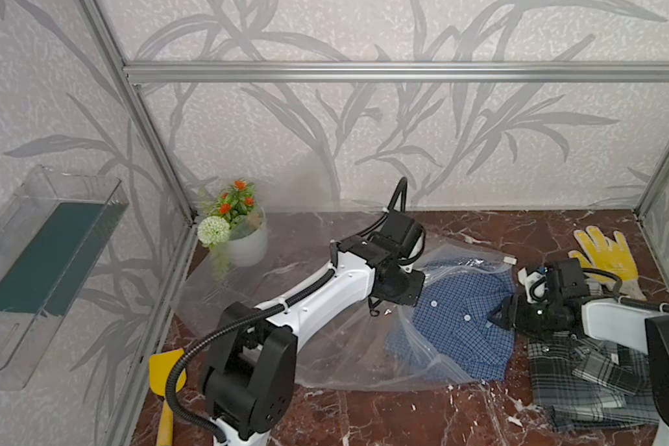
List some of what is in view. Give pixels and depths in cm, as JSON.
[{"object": "potted artificial flower plant", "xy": [236, 233], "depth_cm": 100.7}]
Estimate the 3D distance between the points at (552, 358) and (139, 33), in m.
1.01
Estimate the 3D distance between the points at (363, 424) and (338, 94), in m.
0.67
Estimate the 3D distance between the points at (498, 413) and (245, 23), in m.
0.88
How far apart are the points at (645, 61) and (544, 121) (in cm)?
22.2
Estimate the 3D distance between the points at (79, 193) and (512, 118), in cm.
88.6
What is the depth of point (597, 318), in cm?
70.4
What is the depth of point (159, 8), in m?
0.88
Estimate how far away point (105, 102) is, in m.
0.94
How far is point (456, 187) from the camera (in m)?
1.22
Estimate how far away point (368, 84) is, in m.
1.00
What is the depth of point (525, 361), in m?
0.96
